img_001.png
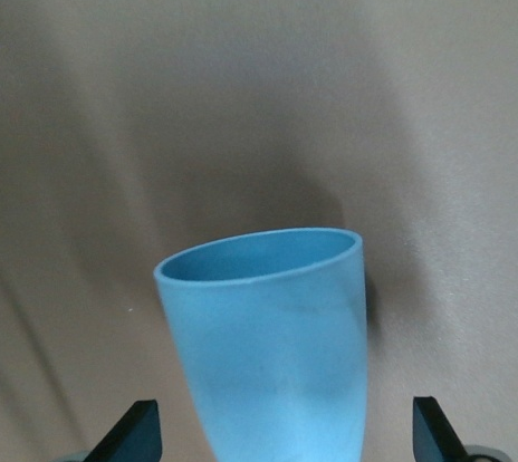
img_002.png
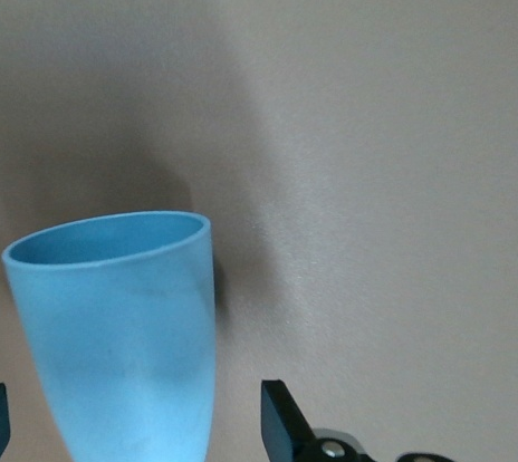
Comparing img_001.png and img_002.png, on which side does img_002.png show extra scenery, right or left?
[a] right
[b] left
[a]
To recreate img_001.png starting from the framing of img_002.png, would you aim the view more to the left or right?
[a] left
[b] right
[a]
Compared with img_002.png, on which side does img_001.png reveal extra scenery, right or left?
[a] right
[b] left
[b]
